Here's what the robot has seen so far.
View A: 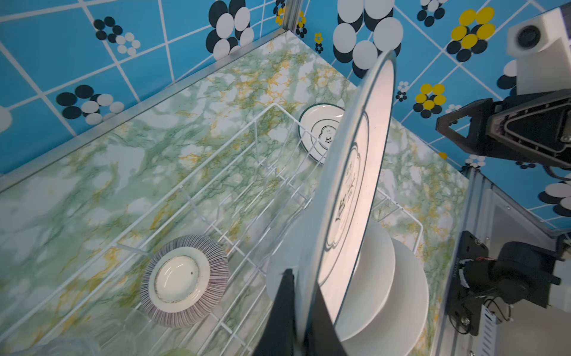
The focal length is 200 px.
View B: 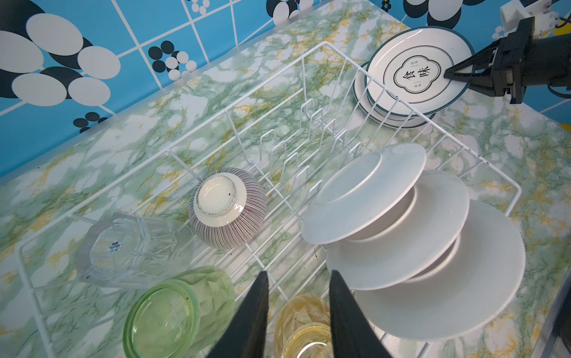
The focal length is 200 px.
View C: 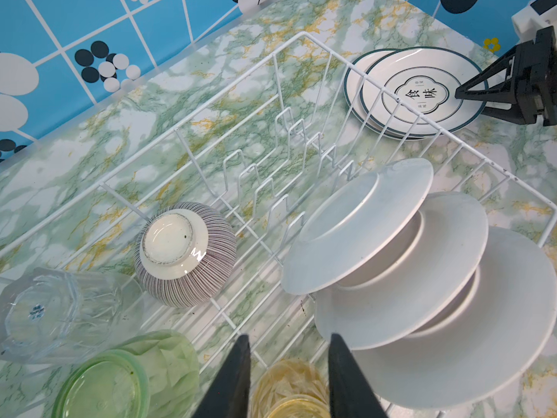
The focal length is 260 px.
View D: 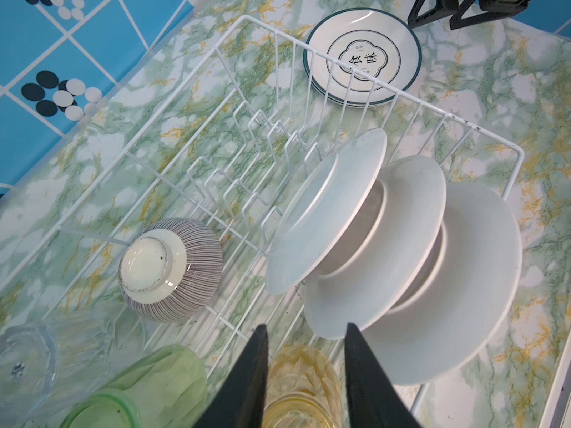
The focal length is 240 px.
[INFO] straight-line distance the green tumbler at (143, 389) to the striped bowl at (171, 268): 9.1 cm
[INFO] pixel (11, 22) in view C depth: 33.0 cm
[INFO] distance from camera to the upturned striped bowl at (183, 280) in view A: 24.6 cm
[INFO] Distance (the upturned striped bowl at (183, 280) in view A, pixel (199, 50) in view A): 46.3 cm
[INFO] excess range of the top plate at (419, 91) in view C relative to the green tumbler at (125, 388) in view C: 21.9 cm
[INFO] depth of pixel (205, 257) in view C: 27.2 cm
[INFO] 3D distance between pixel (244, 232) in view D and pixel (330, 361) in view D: 18.2 cm
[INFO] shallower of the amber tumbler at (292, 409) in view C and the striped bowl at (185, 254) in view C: the amber tumbler
